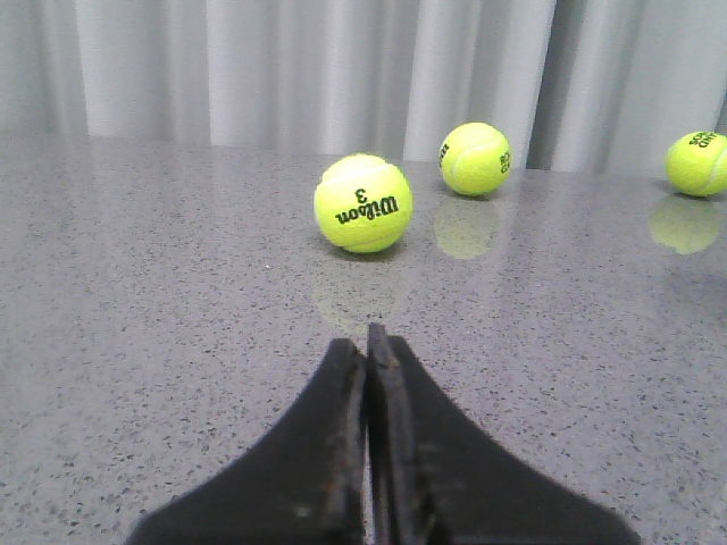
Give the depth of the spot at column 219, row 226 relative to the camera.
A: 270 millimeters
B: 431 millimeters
B
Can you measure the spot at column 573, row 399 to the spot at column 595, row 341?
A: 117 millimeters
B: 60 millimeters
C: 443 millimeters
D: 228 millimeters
B
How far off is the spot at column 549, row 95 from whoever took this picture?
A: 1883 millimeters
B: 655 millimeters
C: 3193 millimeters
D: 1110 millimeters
B
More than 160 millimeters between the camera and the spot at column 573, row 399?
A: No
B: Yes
B
